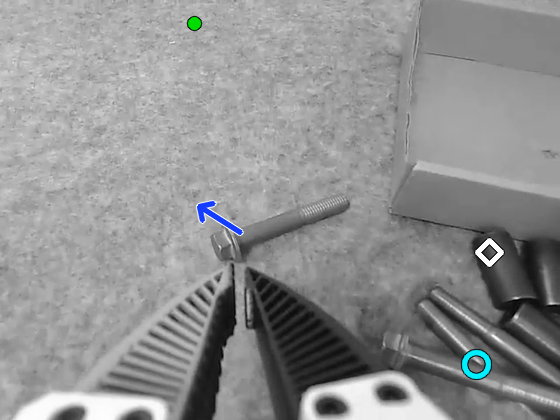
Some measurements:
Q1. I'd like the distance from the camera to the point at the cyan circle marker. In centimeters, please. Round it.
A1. around 16 cm

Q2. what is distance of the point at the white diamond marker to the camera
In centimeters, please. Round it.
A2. around 18 cm

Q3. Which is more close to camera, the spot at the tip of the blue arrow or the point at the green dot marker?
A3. the spot at the tip of the blue arrow

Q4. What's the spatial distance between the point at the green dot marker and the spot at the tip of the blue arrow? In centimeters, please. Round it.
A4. around 15 cm

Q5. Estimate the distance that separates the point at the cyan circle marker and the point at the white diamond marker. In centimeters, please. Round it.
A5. around 5 cm

